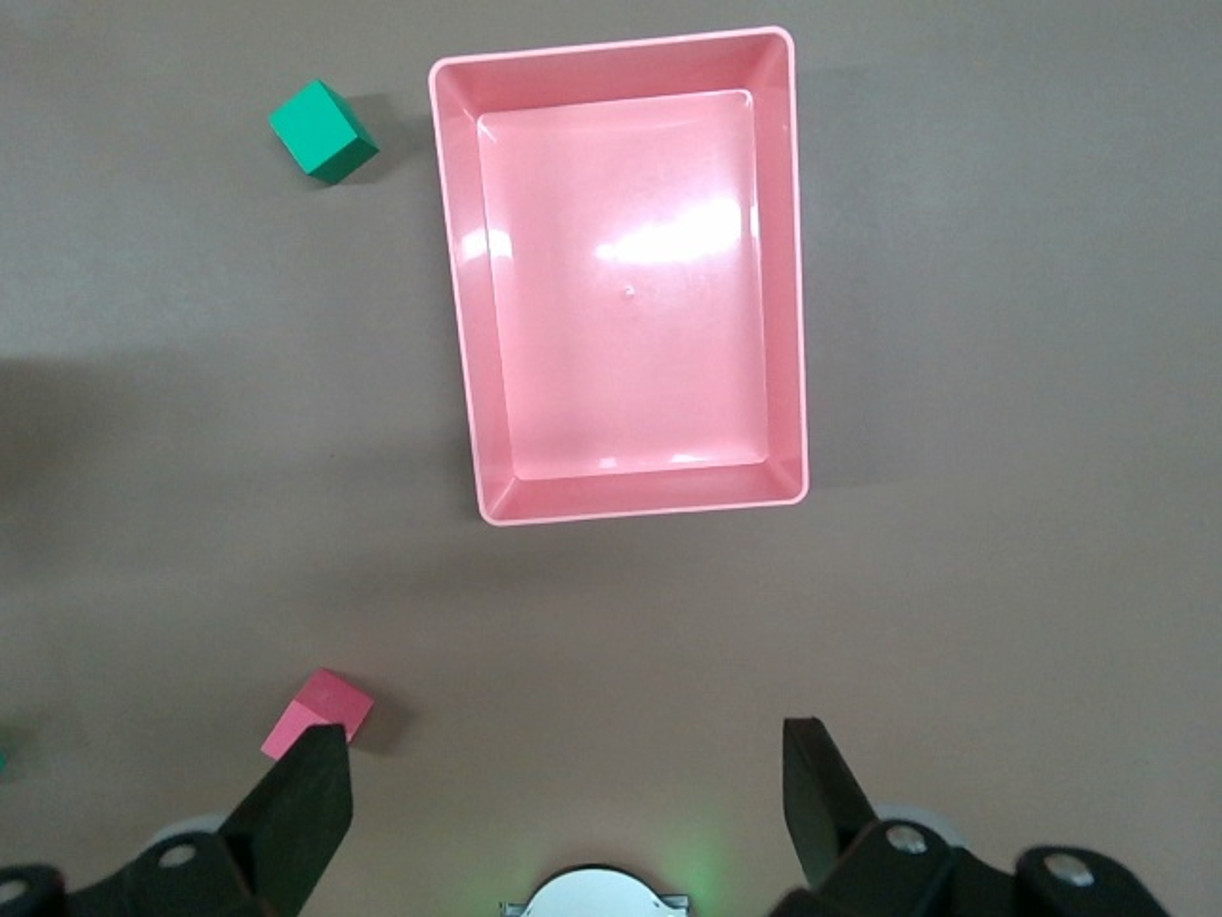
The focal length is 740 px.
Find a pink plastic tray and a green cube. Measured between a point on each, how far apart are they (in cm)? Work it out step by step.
Pink plastic tray: at (621, 176), depth ≈ 59.0 cm
Green cube: at (329, 142), depth ≈ 54.2 cm
Gap in the image plane ≈ 21.6 cm
Depth gap = 59.0 − 54.2 = 4.8 cm
Straight-line distance = √(gap in the image plane² + depth gap²) = √(21.6² + 4.8²) = 22.1 cm
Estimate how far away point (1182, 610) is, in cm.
65.8
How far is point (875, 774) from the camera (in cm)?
69.9
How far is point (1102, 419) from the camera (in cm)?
62.3
